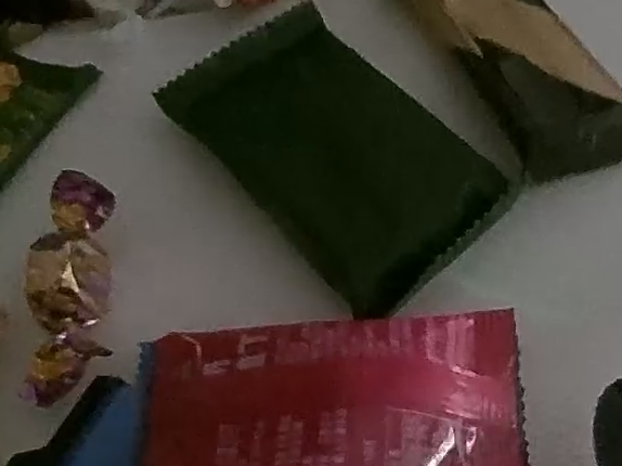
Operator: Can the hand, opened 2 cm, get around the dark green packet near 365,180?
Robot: no
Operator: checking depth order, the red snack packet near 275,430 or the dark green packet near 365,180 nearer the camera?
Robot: the red snack packet
